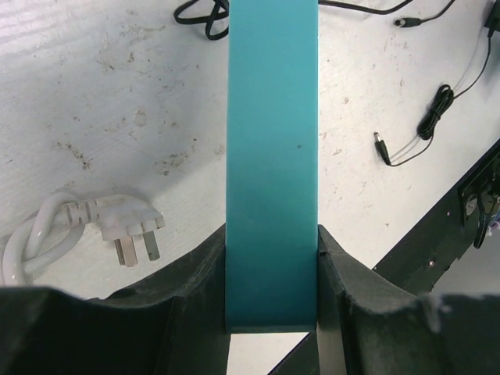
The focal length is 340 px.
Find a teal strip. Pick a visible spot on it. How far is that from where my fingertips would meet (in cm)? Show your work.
Where the fingertips would meet: at (275, 230), depth ≈ 14.9 cm
Teal strip: at (271, 103), depth ≈ 11.1 cm
Ahead = object depth − fingertip depth = 11.1 − 14.9 = -3.8 cm
Right of the fingertips ≈ 0.0 cm
Down from the fingertips ≈ -4.6 cm
Total distance = √(ahead² + right² + down²) = √((-3.8)² + 0.0² + (-4.6)²) = 6.0 cm
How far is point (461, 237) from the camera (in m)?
0.505
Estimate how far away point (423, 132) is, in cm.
36.2
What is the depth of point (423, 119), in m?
0.369
